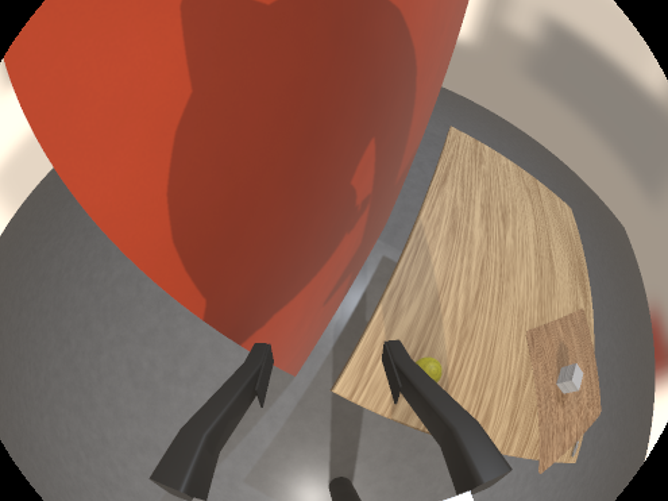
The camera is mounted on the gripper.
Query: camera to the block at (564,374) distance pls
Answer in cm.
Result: About 24.6 cm.
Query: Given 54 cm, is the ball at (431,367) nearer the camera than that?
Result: yes
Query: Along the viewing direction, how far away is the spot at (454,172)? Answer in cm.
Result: Depth: 51.8 cm.
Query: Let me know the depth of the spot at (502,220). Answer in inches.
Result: It's 17.7 in away.
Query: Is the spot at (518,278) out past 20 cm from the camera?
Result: yes
